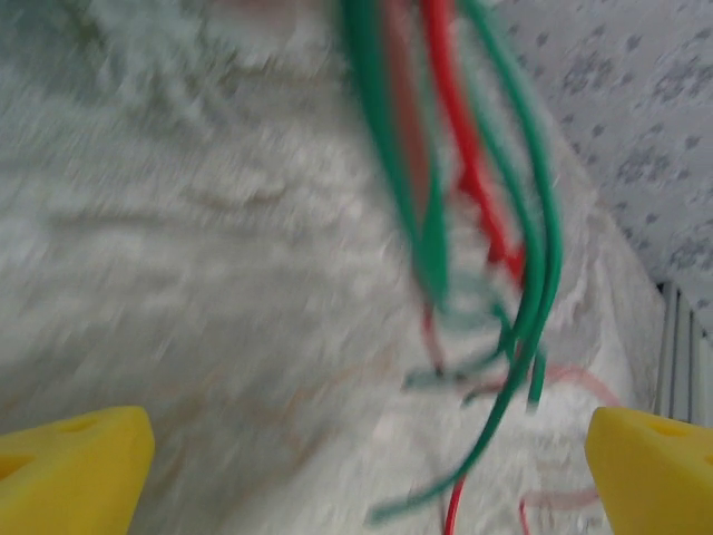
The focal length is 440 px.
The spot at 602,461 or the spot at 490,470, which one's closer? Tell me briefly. The spot at 602,461 sits closer.
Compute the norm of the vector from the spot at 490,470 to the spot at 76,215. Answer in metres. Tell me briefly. Estimated: 0.186 meters.
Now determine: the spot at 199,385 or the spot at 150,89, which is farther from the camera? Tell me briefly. I think the spot at 150,89.
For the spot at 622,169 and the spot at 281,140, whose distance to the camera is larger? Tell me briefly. Looks like the spot at 622,169.
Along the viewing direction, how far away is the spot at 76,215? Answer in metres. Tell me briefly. Approximately 0.121 meters.
